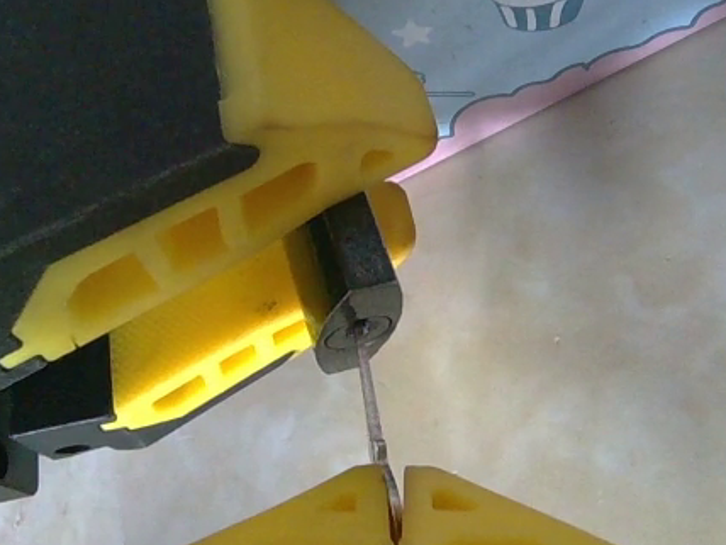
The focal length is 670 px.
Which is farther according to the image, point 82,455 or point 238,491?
point 82,455

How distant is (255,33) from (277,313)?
0.050m

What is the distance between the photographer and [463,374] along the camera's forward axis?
0.430ft

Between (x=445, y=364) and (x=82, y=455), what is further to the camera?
(x=82, y=455)

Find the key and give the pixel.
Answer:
(372, 413)

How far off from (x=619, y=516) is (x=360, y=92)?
0.076 m

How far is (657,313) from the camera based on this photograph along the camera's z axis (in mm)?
106

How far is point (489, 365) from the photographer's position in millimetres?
127

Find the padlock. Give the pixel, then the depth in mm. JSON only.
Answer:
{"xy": [355, 282], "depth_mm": 97}

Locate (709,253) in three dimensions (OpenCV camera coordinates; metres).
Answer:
(0.055, -0.003, 0.103)

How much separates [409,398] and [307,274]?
0.148 ft

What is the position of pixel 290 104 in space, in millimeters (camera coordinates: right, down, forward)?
(-9, -21, 82)

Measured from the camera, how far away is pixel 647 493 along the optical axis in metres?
0.100

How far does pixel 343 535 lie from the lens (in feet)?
0.239

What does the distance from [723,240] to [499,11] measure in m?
0.054

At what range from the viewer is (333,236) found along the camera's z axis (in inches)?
3.92

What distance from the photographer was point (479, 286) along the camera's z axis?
13.4cm

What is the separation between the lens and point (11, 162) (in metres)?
0.073

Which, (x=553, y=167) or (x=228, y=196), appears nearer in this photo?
(x=228, y=196)
